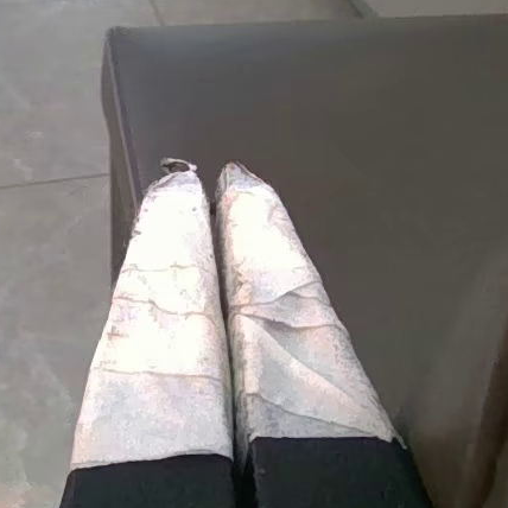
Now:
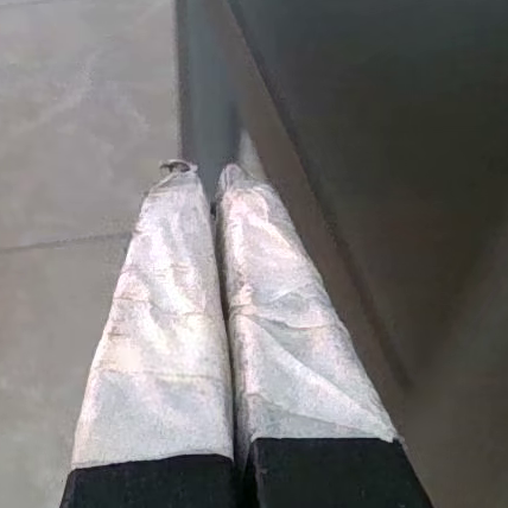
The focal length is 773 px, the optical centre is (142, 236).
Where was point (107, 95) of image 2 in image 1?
out of view
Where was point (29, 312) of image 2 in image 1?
out of view
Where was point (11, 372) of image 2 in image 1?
out of view
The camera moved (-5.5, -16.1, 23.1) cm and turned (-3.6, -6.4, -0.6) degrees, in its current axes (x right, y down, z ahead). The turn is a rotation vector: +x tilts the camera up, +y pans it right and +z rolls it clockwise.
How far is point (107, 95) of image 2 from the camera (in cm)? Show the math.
Match in image 1: out of view, so can't triangulate
Depth ≈ 124.6 cm
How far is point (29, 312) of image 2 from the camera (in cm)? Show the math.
Match in image 1: out of view, so can't triangulate
Depth ≈ 96.2 cm
